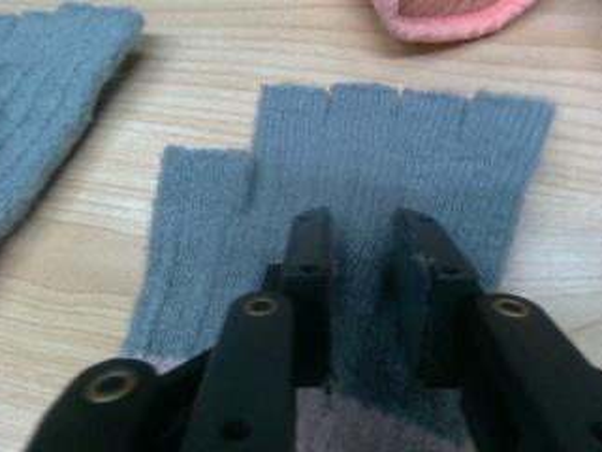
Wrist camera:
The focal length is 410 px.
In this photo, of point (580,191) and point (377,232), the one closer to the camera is point (377,232).
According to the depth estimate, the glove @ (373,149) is 11.0 centimetres from the camera.
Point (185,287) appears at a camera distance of 9.9 centimetres.
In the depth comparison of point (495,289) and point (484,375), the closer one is point (484,375).
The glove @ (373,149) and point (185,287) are 6.0 centimetres apart.
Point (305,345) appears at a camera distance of 7.3 centimetres.
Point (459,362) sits 7.1 centimetres from the camera.
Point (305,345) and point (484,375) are 3.0 centimetres apart.
